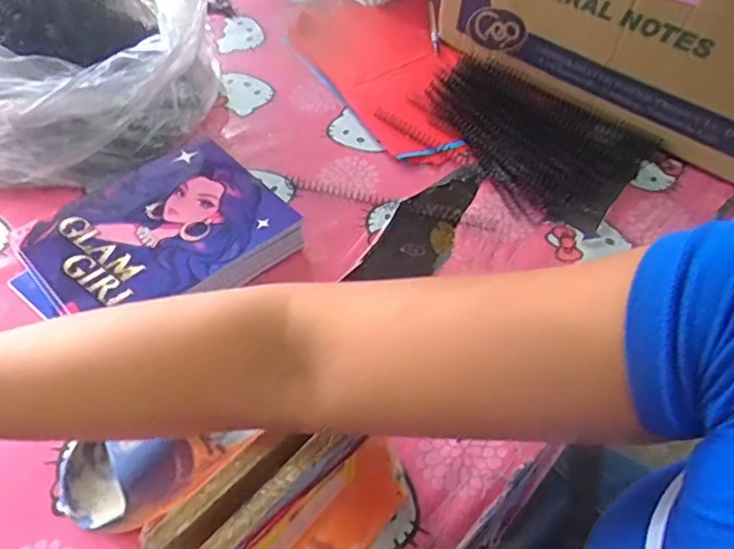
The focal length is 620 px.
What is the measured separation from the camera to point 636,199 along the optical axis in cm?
61.0

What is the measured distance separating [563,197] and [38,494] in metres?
0.513

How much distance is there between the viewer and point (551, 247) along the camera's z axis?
0.580 meters

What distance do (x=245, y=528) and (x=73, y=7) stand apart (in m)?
0.525

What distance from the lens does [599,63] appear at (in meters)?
0.671

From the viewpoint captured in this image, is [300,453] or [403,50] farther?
[403,50]

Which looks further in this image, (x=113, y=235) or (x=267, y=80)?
(x=267, y=80)

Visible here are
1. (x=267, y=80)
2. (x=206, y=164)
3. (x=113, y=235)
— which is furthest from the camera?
(x=267, y=80)

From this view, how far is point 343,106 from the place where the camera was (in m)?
0.702

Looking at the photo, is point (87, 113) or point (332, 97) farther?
point (332, 97)

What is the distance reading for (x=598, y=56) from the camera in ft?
2.187

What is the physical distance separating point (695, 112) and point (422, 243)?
314 mm

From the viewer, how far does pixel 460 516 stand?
431 mm

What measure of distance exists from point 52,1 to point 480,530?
0.587 metres

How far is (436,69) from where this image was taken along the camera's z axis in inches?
28.68

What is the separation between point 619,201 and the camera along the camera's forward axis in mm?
599

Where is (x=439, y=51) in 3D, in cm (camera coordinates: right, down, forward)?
(9.0, -27.4, 76.2)

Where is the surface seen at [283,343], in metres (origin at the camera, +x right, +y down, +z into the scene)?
(-0.038, 0.032, 0.283)

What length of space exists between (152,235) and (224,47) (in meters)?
0.363

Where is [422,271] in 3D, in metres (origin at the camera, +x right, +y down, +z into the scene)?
(0.050, -0.003, 0.565)

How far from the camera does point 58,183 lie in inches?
23.19

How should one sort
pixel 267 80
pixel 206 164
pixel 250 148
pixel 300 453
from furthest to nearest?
1. pixel 267 80
2. pixel 250 148
3. pixel 206 164
4. pixel 300 453

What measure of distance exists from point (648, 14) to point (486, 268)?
0.301 meters
